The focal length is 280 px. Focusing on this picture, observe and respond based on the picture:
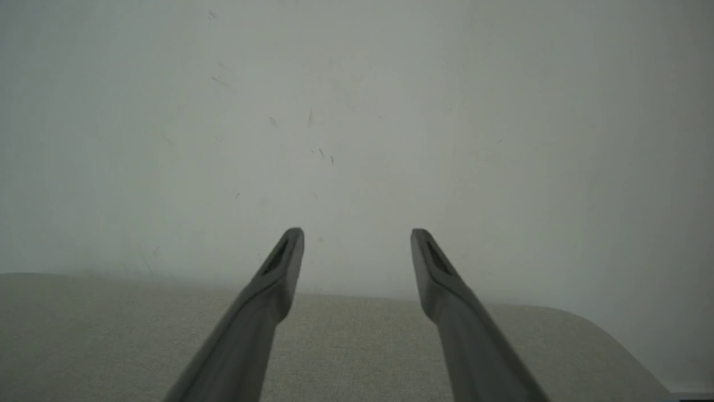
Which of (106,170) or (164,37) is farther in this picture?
(106,170)

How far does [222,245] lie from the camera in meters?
0.548

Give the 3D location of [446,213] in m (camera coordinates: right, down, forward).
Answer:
(0.155, 0.022, 0.489)

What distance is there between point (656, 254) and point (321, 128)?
25.11 inches

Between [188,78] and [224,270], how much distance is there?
14.15 inches

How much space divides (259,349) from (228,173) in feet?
1.573

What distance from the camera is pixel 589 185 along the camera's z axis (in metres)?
0.453

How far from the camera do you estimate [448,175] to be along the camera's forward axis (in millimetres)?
466

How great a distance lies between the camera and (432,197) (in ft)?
1.577

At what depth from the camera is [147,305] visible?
1.286 feet

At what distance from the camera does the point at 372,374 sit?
28.6 cm

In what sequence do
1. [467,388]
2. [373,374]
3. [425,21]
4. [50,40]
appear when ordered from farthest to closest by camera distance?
[50,40] > [425,21] > [373,374] > [467,388]

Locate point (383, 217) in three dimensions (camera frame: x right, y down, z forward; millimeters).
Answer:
(47, 30, 500)

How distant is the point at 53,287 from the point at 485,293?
754 mm

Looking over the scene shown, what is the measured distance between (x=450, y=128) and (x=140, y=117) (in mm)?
515

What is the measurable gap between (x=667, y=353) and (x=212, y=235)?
0.966 metres

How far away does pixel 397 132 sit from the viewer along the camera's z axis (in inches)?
17.60

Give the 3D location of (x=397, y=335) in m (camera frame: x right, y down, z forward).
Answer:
(0.050, 0.166, 0.345)

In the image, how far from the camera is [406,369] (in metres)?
0.293

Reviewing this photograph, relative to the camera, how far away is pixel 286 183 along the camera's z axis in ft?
1.612

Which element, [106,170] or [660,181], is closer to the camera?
[660,181]

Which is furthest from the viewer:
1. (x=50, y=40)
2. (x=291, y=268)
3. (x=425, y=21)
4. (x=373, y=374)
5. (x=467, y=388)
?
(x=50, y=40)

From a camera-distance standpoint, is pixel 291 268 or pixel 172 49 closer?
pixel 291 268
